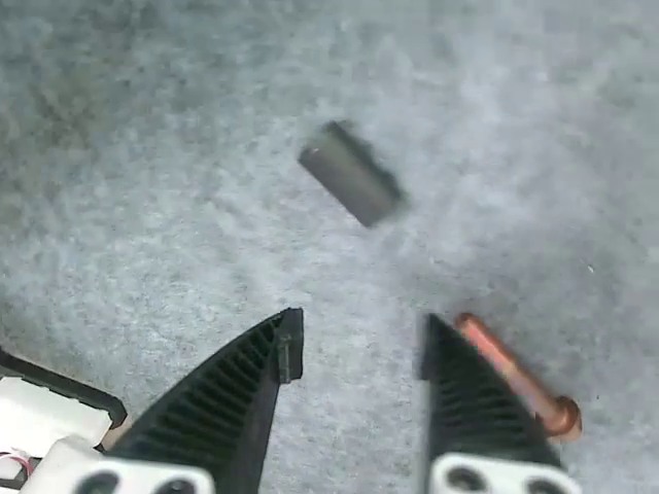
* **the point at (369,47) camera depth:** 145 mm
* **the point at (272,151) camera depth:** 164 mm
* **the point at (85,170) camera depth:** 173 mm
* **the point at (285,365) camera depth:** 116 mm
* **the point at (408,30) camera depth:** 142 mm
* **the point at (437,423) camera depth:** 88 mm
